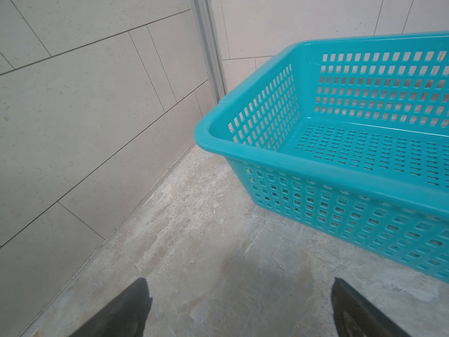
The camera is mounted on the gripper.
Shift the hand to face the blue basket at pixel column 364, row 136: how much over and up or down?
right 180 millimetres, up 15 millimetres
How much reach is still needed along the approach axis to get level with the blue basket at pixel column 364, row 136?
204 millimetres
